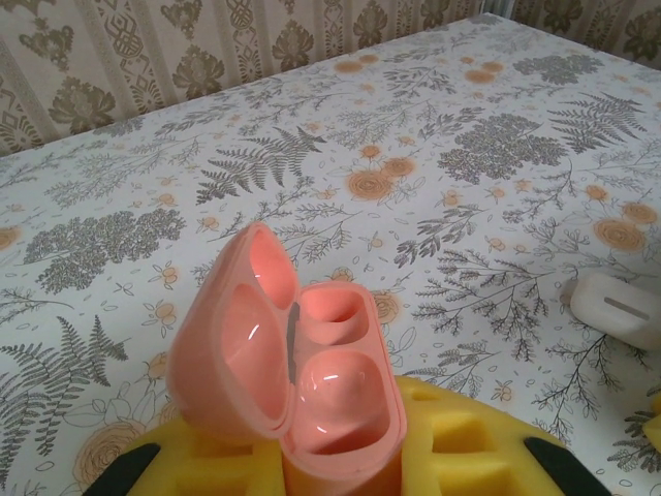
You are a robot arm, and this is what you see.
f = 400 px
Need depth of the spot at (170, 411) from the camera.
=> 244 mm.
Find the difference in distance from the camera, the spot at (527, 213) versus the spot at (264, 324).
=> 282 mm.
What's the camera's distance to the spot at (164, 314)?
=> 293 mm.
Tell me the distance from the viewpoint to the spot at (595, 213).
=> 358 mm.
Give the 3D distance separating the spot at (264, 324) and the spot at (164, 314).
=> 244 mm.
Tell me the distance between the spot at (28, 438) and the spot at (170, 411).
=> 82 mm.
